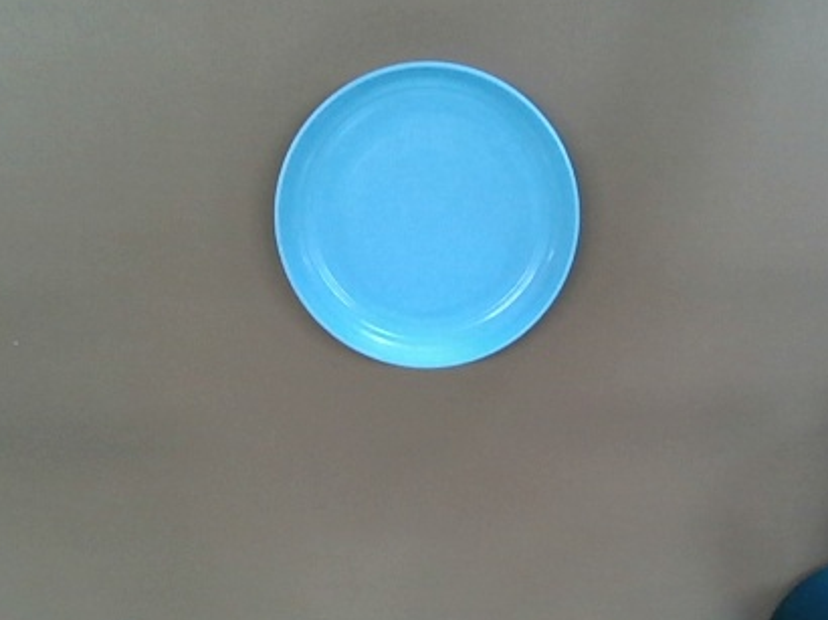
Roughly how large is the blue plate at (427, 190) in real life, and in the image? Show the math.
Real size: about 19.9 cm
Edges: (427, 63), (427, 366)
Apparent size = 366 - 63 = 303 px
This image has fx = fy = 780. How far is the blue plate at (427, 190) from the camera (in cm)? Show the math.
Distance = focal length * real size / apparent size = 780 * 19.9 / 303 = 51.2 cm
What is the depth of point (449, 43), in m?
0.50
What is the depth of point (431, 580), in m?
0.62
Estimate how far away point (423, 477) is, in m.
0.59
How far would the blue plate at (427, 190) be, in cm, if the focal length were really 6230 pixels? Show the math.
Distance = focal length * real size / apparent size = 6230 * 19.9 / 303 = 409.2 cm
